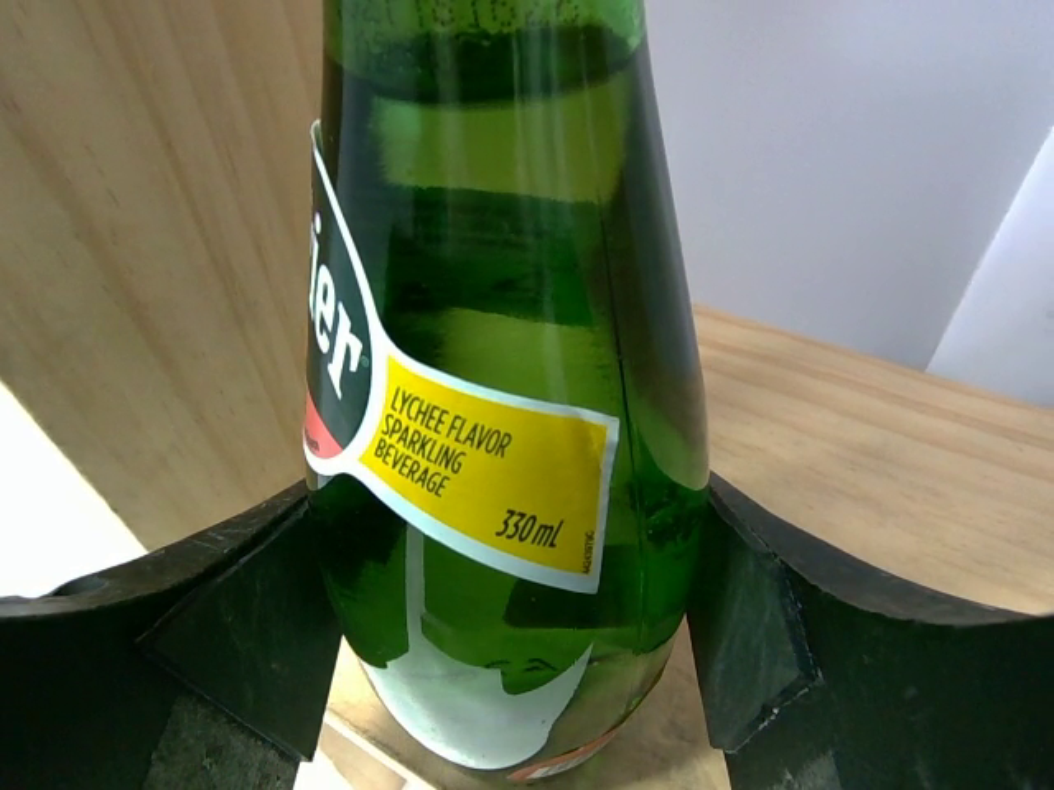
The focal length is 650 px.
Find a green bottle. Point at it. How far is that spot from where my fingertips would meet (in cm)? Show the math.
Where the fingertips would meet: pixel (516, 472), depth ≈ 14.9 cm
Green bottle: pixel (506, 420), depth ≈ 8.2 cm
Ahead = object depth - fingertip depth = 8.2 - 14.9 = -6.7 cm
Right of the fingertips ≈ 0.1 cm
Down from the fingertips ≈ -1.5 cm
Total distance = sqrt(ahead^2 + right^2 + down^2) = sqrt((-6.7)^2 + 0.1^2 + (-1.5)^2) = 6.9 cm
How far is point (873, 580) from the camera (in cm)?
8.0
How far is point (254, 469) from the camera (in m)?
0.165
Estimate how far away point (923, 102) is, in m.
0.393
